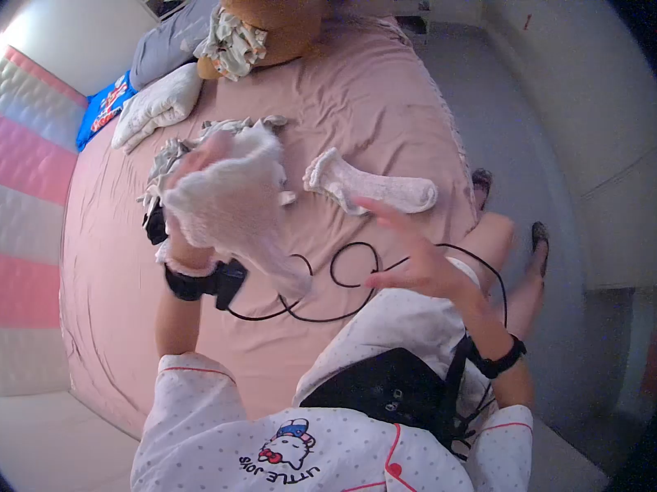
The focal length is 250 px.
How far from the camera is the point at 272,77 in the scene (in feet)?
2.096

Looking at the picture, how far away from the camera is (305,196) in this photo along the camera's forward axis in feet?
1.875

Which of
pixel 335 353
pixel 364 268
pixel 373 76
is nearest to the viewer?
pixel 335 353

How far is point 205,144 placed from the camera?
16.2 centimetres

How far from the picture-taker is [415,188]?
49.4 cm

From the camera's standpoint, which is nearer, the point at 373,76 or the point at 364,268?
the point at 364,268

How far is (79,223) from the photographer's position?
2.323ft

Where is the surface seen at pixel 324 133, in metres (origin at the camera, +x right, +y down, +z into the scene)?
(-0.006, -0.280, 0.588)

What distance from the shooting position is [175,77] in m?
0.625

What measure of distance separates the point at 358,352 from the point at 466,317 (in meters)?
0.183

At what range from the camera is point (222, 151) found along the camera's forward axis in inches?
6.35

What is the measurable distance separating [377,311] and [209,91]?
85.9 cm

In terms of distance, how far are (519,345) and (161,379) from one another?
463mm

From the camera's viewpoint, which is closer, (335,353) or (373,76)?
(335,353)

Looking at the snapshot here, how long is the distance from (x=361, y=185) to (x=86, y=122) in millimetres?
1555

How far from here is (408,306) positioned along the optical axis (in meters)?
0.398

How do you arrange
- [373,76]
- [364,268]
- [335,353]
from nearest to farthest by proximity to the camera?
[335,353], [364,268], [373,76]

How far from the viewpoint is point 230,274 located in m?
0.281

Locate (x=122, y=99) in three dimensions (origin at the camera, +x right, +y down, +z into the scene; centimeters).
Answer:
(-96.3, -70.5, 74.0)

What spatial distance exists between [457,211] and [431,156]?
146mm

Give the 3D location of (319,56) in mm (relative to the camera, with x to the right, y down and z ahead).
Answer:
(-16, -584, 616)

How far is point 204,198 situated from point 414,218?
442mm
